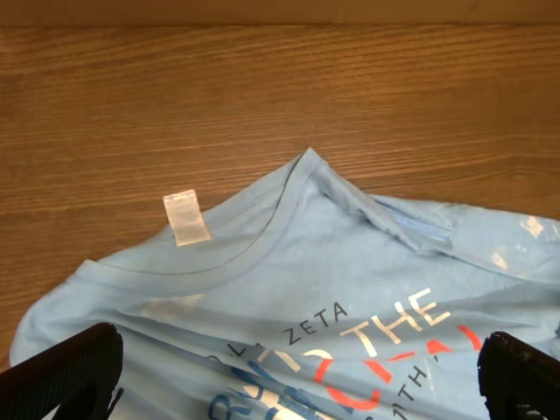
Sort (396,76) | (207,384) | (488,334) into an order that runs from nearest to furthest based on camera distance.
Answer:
(207,384) → (488,334) → (396,76)

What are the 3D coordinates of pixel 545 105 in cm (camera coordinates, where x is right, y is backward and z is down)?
(28.8, -39.1, -11.3)

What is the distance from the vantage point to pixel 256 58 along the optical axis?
362 millimetres

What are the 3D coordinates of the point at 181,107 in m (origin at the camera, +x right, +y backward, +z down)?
(-0.087, -0.344, -0.091)

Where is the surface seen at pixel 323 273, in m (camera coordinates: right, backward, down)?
(0.038, -0.324, 0.055)

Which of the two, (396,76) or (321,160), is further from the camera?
(396,76)

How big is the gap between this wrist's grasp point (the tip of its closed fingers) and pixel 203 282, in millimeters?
228

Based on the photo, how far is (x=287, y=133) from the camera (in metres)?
0.351

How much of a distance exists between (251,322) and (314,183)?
13.1cm

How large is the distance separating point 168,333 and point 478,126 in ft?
1.153

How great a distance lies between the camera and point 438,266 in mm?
336

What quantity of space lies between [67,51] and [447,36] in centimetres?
37.2

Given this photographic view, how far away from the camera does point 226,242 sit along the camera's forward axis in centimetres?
31.9

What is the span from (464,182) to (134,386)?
1.118ft

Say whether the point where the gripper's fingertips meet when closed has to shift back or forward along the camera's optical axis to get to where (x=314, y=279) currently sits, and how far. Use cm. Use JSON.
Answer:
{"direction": "forward", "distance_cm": 22.7}

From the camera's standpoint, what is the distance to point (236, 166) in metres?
0.339

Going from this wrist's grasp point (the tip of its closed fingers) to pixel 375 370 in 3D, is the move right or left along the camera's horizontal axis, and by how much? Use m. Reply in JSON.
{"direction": "right", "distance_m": 0.075}

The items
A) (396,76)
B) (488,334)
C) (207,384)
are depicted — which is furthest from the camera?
(396,76)

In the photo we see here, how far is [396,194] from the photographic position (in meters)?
0.351

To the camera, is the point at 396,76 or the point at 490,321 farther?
the point at 396,76

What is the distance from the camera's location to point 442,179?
360 mm

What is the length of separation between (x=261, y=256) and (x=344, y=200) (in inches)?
3.52

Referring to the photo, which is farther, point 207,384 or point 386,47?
point 386,47

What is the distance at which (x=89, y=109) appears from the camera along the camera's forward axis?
33.4cm

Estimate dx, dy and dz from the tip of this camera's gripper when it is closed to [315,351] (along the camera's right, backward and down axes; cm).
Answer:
(2.5, -21.4, 8.2)

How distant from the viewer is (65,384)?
0.077 metres

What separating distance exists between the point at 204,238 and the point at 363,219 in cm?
13.9
